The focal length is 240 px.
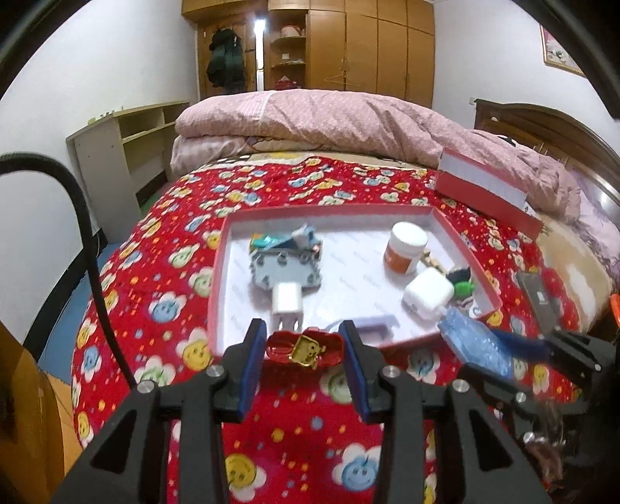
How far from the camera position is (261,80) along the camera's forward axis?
2431mm

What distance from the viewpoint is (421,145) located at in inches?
24.60

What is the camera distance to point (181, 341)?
0.607 ft

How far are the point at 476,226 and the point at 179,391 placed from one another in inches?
17.09

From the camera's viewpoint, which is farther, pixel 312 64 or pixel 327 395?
pixel 312 64

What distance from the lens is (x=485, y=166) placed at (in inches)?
17.03

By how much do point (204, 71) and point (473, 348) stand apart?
3.737 metres

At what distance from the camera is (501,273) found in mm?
248

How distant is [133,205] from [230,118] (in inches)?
32.17

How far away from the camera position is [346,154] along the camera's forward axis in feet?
2.203

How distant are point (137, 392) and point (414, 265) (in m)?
0.253

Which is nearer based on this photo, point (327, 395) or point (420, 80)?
point (327, 395)

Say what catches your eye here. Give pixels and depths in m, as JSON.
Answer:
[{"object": "white jar", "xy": [405, 248], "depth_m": 0.220}, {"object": "pink folded duvet", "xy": [329, 120], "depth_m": 0.650}, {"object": "grey metal plate", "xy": [285, 271], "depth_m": 0.228}, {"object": "red tray", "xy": [218, 271], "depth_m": 0.210}, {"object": "white case", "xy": [428, 293], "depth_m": 0.202}, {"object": "white charger plug", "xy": [288, 304], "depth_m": 0.187}]

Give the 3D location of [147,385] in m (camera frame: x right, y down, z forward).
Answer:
(-0.055, 0.044, 0.065)

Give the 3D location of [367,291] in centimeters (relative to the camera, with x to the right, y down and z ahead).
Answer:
(6.6, 2.7, 22.8)

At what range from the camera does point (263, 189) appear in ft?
1.321

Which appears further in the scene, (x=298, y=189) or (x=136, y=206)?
(x=136, y=206)

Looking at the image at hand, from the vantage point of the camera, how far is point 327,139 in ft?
2.153
